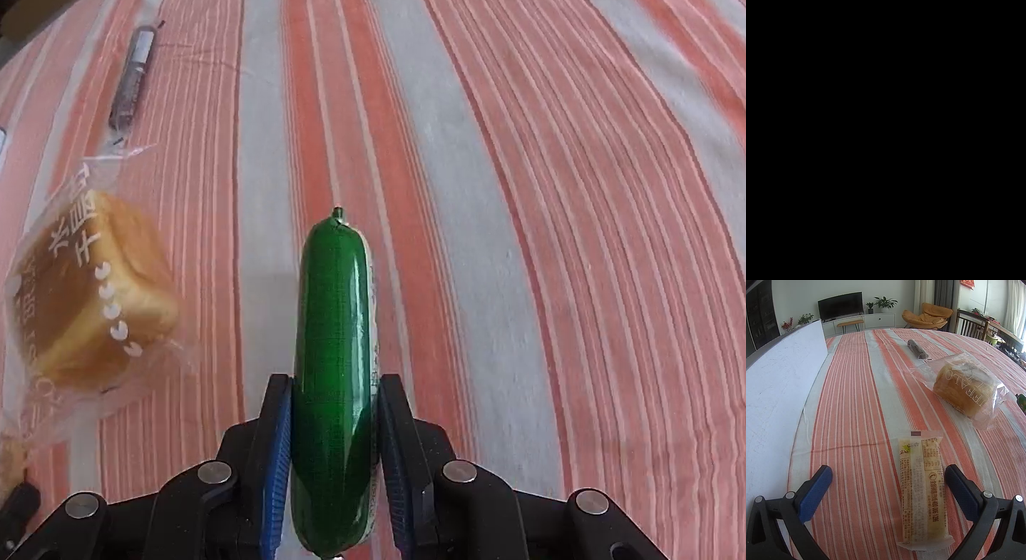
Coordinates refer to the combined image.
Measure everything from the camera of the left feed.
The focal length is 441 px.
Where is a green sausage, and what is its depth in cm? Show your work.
Pixel: (336, 374)
Opposite edges: (291, 390), (377, 391)
Apparent span = sqrt((377 - 291)^2 + (391 - 390)^2) = 86 px
Physical span ≈ 2.1 cm
Distance = focal length * physical span / apparent span = 441 * 2.1 / 86 = 10.8 cm
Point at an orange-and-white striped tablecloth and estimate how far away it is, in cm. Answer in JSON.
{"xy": [586, 160], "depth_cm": 14.0}
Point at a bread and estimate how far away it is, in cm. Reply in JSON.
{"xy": [94, 295], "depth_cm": 14.4}
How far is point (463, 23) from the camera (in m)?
0.181
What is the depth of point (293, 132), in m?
0.193
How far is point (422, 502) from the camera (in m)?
0.069
